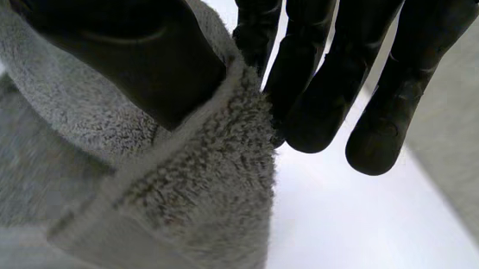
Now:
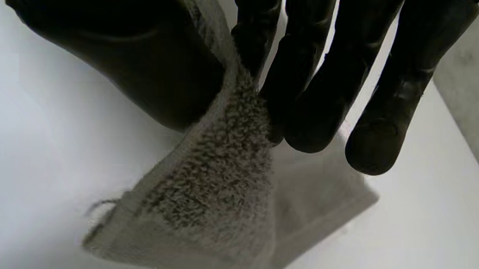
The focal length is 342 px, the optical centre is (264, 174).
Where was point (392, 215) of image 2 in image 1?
out of view
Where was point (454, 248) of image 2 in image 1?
out of view
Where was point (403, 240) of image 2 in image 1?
out of view
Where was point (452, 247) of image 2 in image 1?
out of view
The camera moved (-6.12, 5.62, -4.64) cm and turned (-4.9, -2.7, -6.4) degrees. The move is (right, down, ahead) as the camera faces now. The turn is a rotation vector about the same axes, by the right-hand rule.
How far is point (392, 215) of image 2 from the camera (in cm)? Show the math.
In image 1: out of view, so can't triangulate
Estimated depth ~ 44.9 cm
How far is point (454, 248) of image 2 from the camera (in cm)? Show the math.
In image 1: out of view, so can't triangulate
Estimated depth ~ 51.0 cm
